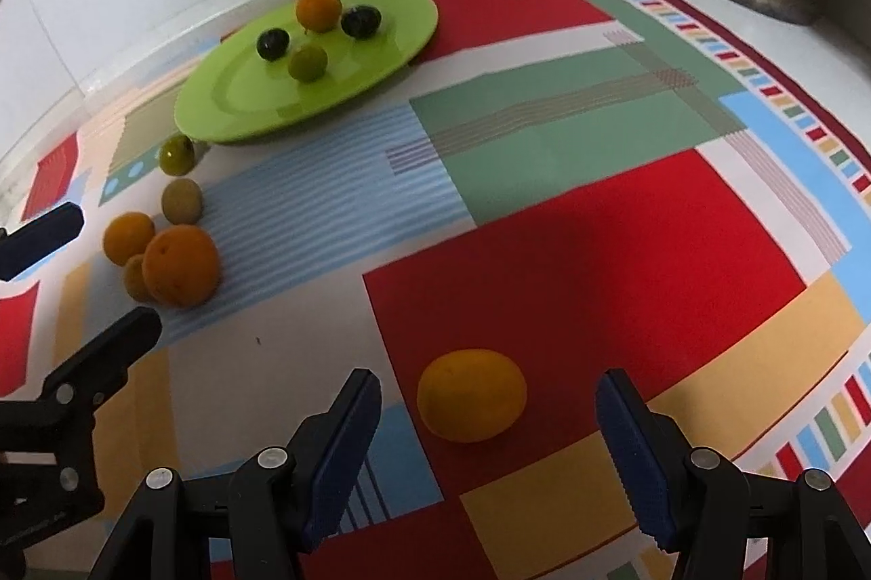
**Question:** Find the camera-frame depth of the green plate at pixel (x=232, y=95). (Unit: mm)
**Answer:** 260 millimetres

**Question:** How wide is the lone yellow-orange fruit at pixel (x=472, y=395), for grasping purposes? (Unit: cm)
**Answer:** 3.5 centimetres

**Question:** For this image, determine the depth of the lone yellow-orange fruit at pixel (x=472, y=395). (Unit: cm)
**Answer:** 12.3 centimetres

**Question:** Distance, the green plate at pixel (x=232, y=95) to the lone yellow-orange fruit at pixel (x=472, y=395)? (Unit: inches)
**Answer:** 11.5 inches

